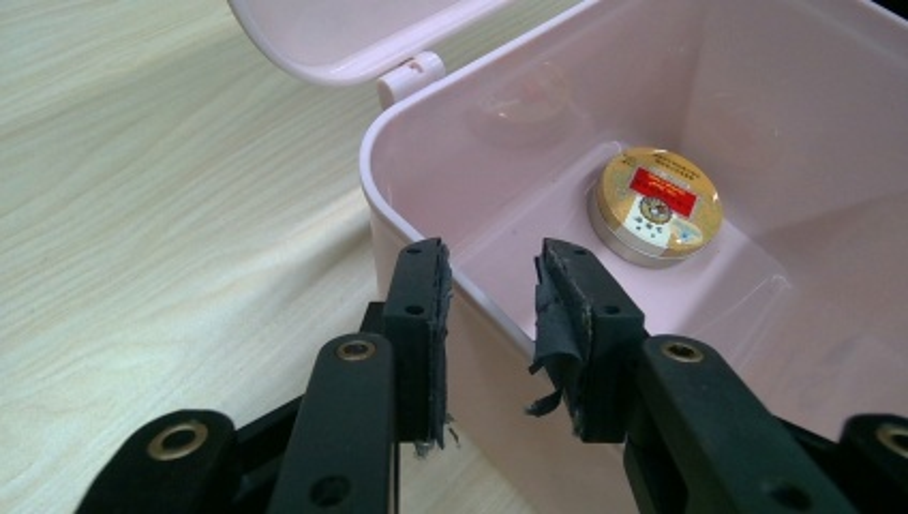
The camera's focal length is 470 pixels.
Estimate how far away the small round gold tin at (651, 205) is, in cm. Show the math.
Actual size ≈ 6.7 cm
Edge pixels: (609, 163), (697, 251)
Size in pixels = √((697 − 609)² + (251 − 163)²) = 124 px
Distance from the camera = focal length × actual size / size in pixels = 470 × 6.7 / 124 = 25.4 cm
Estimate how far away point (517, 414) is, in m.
0.133
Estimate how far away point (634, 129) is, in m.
0.291
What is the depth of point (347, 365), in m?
0.069
